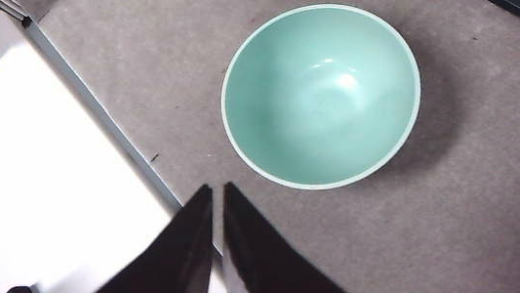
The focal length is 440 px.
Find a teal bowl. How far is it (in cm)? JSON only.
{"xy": [322, 95], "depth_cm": 31.9}
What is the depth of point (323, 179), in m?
0.26
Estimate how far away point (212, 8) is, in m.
0.39
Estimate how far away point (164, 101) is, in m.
0.38
